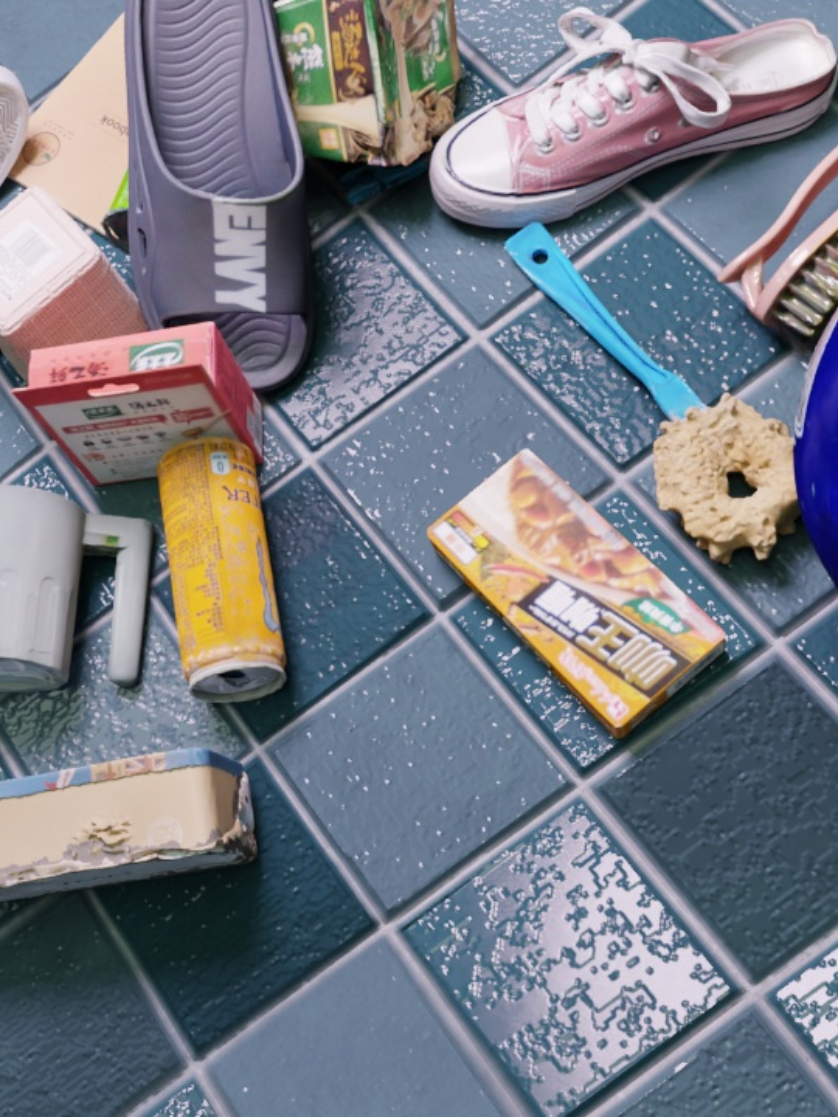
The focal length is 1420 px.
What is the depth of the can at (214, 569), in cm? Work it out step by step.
Edge pixels: (203, 437), (239, 700)
Real span ≈ 15.2 cm
Span in pixels = √((239 − 203)² + (700 − 437)²) = 265 px
Depth = focal length × real span / span in pixels = 1420 × 15.2 / 265 = 81.4 cm
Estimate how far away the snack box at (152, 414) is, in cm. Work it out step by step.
Edge pixels: (35, 422), (252, 389)
Real span ≈ 12.8 cm
Span in pixels = √((252 − 35)² + (422 − 389)²) = 219 px
Depth = focal length × real span / span in pixels = 1420 × 12.8 / 219 = 83.0 cm
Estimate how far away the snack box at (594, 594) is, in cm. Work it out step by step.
Edge pixels: (480, 483), (677, 689)
Real span ≈ 15.3 cm
Span in pixels = √((677 − 480)² + (689 − 483)²) = 285 px
Depth = focal length × real span / span in pixels = 1420 × 15.3 / 285 = 76.2 cm
